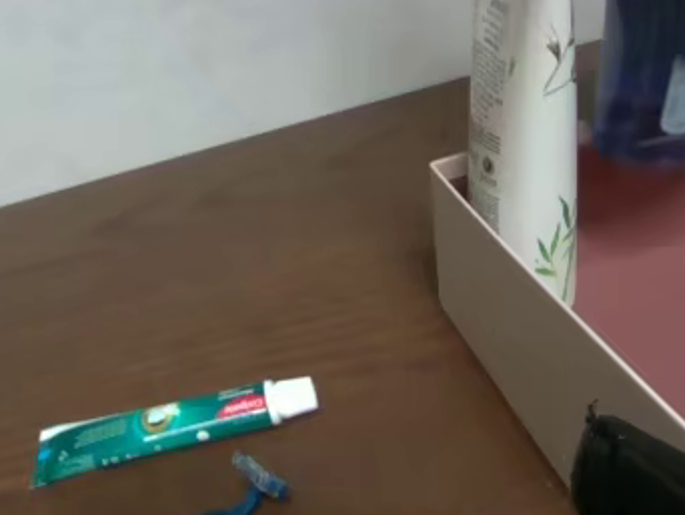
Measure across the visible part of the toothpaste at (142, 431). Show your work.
True size: about 14.3 cm
Edge pixels: (38, 458), (313, 387)
Size in pixels = sqrt((313 - 38)^2 + (458 - 387)^2) = 284 px
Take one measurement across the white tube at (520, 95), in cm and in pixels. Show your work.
True size: about 4.2 cm
Edge pixels: (471, 95), (575, 95)
Size in pixels = 575 - 471 = 104 px
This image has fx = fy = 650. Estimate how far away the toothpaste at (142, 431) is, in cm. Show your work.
Distance = focal length * true size / size in pixels = 650 * 14.3 / 284 = 32.7 cm
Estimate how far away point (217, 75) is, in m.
0.591
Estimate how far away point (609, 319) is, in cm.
33.3
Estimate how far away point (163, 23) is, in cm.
55.8
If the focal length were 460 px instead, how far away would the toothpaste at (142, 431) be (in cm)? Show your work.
Distance = focal length * true size / size in pixels = 460 * 14.3 / 284 = 23.2 cm
